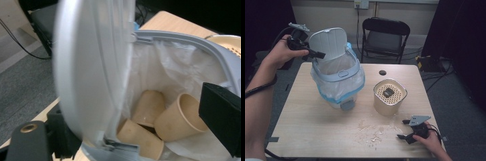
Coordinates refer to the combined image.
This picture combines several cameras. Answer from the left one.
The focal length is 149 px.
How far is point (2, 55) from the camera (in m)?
1.355
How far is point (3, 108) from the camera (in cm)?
108.7
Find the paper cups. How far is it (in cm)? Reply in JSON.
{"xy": [178, 116], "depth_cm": 24.3}
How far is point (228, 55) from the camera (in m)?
0.194
